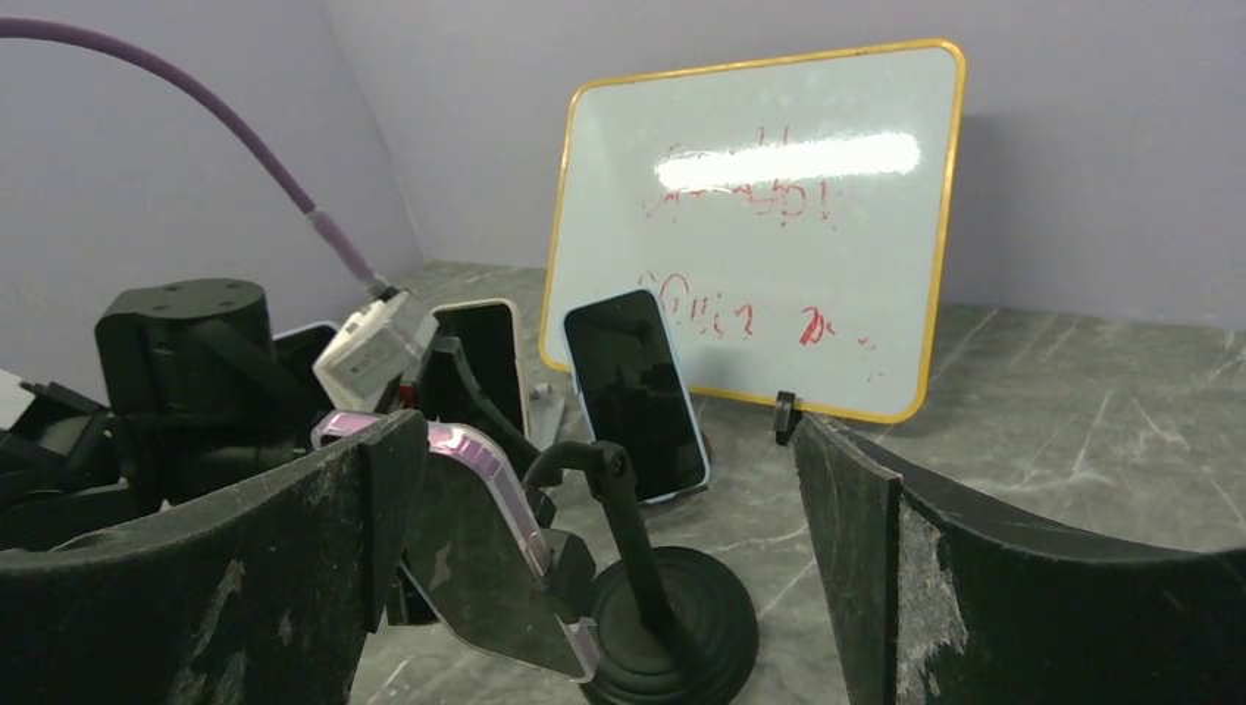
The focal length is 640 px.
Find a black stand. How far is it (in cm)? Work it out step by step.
Location: (785, 403)
Opposite edges: (787, 392), (787, 442)
Span in pixels = 442 - 392 = 50 px
Actual span ~ 3.9 cm
Depth = focal length * actual span / span in pixels = 640 * 3.9 / 50 = 49.9 cm
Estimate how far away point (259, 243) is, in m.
0.799
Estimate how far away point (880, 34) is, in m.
0.516
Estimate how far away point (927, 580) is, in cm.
8.3
